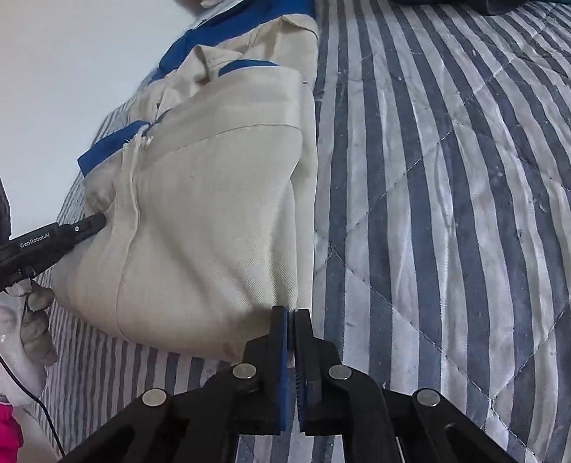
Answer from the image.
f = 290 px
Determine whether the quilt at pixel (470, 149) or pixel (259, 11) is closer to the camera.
quilt at pixel (470, 149)
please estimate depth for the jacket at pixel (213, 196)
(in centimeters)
14.8
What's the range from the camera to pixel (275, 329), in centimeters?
10.2
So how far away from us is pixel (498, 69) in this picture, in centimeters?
13.9
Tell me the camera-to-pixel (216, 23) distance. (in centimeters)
39.7
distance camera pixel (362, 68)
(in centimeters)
20.3
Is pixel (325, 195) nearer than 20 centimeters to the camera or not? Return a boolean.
True
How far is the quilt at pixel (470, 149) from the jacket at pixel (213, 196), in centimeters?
14.1
